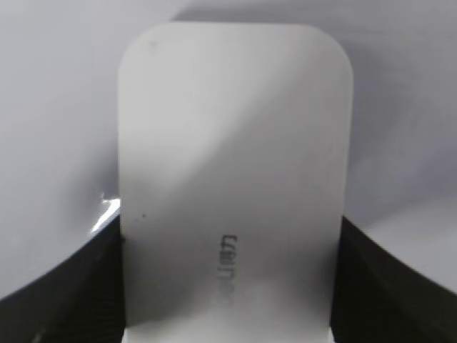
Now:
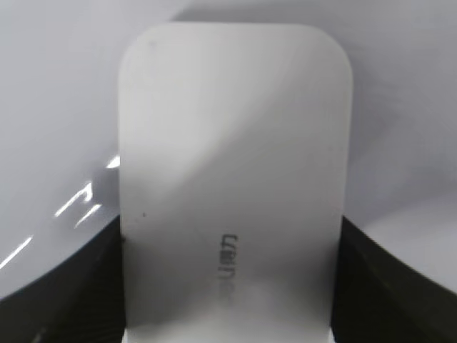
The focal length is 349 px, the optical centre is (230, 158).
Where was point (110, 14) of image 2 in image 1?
[71, 14]
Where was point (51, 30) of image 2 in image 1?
[14, 34]
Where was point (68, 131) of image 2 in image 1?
[40, 134]
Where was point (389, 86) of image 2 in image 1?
[359, 69]
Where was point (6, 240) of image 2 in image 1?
out of view
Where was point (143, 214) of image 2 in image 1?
moved
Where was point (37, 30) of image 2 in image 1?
[1, 35]
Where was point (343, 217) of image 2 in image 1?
on the gripper
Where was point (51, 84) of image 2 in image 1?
[18, 89]
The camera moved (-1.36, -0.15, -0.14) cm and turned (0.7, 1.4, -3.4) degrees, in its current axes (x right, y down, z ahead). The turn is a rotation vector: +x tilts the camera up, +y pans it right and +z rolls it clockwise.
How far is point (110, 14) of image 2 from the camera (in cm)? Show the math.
Match in image 1: (71, 14)
Lens distortion: small
With the camera's turn undone = (71, 14) rotated by (-0.7, -1.4, 3.4) degrees = (70, 8)
Disparity in x = 70 − 110 = -40 px
Pixels from centre = 70 − 230 = -160 px
Depth = (focal length × move right − pixels from centre × move ahead) / disparity = (349 × (-1.36) − (-160) × (-0.14)) / (-40) = (-474.64 − 22.4) / (-40) = -497.04 / (-40) = 12.4 cm
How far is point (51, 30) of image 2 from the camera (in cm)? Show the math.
Match in image 1: (14, 34)
Lens distortion: small
With the camera's turn undone = (14, 34) rotated by (-0.7, -1.4, 3.4) degrees = (11, 24)
Disparity in x = 11 − 51 = -40 px
Pixels from centre = 11 − 230 = -219 px
Depth = (focal length × move right − pixels from centre × move ahead) / disparity = (349 × (-1.36) − (-219) × (-0.14)) / (-40) = (-474.64 − 30.66) / (-40) = -505.3 / (-40) = 12.6 cm
